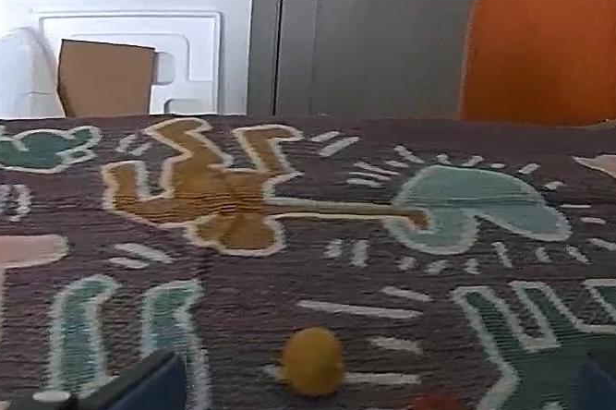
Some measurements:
Question: Suppose a depth sensor read the orange chair at column 615, row 41 as exactly as far away as the small yellow fruit at column 311, row 361, and the reading for the small yellow fruit at column 311, row 361 was accurate. Was the reading for the orange chair at column 615, row 41 too low or too high?
A. too high B. too low
Answer: B

Question: If the orange chair at column 615, row 41 and the small yellow fruit at column 311, row 361 swapped places, on which side of the orange chair at column 615, row 41 would the small yellow fruit at column 311, row 361 then be in the image, right or left?
A. left B. right
Answer: B

